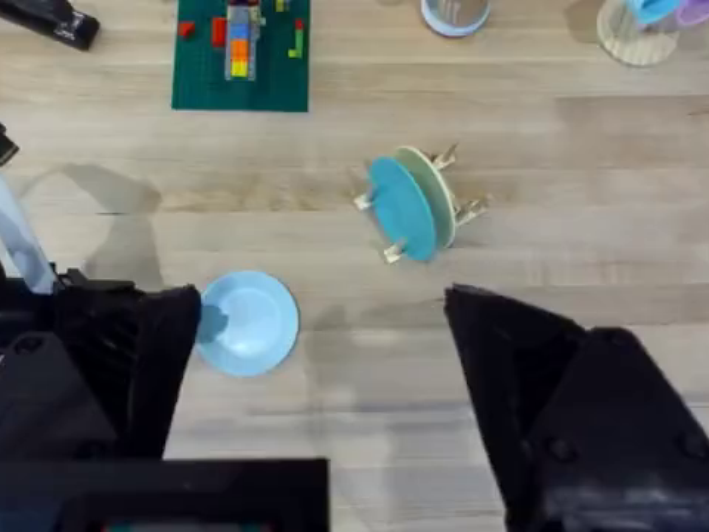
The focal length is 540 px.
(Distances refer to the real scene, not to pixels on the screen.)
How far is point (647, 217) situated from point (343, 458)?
1.448ft

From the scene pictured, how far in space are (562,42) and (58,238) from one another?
0.638 metres

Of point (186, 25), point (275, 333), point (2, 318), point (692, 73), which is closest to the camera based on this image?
point (2, 318)

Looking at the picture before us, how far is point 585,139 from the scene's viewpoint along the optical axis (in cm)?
65.3

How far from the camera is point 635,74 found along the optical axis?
0.670 m

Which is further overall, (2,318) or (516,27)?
(516,27)

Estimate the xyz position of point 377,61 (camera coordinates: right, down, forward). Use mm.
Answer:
(27, -246, 648)

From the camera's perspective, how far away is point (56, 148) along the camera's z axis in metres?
0.604

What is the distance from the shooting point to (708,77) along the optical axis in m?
0.677

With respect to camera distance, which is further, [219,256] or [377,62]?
[377,62]

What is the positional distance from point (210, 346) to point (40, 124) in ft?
1.083

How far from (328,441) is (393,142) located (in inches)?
13.57

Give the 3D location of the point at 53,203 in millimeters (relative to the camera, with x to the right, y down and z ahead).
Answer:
(-343, -72, 595)

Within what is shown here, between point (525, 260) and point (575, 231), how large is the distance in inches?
2.72

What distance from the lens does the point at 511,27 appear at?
2.187ft

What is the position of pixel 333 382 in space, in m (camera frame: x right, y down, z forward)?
(-0.024, 0.126, 0.590)

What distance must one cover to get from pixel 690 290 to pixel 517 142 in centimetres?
25.6

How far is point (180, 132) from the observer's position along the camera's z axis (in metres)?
0.618

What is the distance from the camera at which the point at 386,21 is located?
25.83 inches

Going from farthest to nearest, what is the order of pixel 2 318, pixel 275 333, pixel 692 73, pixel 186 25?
1. pixel 692 73
2. pixel 186 25
3. pixel 275 333
4. pixel 2 318

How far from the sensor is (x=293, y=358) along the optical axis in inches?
23.25

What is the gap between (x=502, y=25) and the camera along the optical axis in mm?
666

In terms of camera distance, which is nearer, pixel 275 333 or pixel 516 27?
pixel 275 333
